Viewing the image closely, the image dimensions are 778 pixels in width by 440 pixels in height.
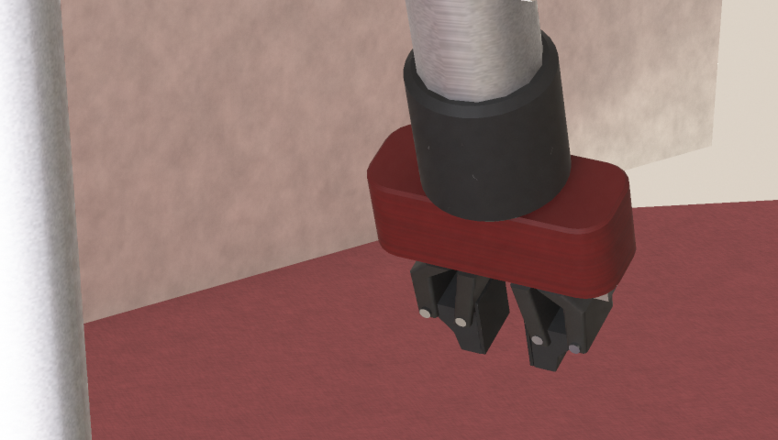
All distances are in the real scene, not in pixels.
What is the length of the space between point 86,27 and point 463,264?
4046 millimetres

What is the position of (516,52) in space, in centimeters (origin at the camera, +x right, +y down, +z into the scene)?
(4.4, -5.8, 108.7)

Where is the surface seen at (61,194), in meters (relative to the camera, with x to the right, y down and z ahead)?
(-0.086, -0.007, 0.824)

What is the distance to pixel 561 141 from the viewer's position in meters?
1.124

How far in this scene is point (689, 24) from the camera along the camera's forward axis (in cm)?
648.2

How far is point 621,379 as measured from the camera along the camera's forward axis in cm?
513.7

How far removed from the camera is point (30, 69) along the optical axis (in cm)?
80.3

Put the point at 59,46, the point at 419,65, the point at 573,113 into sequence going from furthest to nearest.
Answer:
the point at 573,113
the point at 419,65
the point at 59,46

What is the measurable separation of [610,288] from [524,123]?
8.1 centimetres

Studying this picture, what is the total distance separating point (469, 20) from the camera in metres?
1.070

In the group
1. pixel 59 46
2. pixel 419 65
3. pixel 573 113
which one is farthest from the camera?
pixel 573 113

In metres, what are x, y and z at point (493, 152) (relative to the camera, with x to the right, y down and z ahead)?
(0.037, -0.024, 1.105)

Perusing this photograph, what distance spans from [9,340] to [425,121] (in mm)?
309

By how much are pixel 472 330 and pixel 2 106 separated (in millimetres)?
423

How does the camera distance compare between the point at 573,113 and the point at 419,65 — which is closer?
the point at 419,65

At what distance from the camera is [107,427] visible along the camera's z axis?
481.7 centimetres

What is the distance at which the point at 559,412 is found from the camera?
497.3 cm

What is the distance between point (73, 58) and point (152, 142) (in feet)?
0.839

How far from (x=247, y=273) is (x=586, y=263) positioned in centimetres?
447.3

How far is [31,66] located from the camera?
2.633 feet

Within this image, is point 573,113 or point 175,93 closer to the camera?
point 175,93

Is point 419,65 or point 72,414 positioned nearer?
point 72,414

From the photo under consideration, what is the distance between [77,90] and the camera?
517.4 cm
